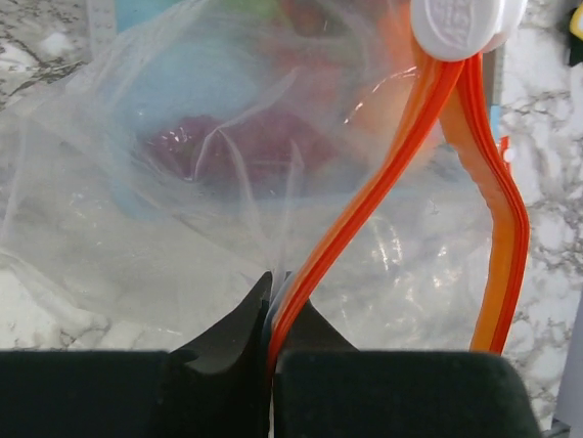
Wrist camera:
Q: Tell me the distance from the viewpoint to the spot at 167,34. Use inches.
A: about 10.5 inches
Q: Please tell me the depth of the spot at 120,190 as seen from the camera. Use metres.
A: about 0.270 metres
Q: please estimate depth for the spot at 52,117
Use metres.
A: about 0.244 metres
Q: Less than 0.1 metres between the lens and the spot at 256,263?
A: no
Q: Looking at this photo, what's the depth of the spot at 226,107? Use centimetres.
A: about 28.6 centimetres
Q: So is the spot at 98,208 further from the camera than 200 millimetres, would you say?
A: yes
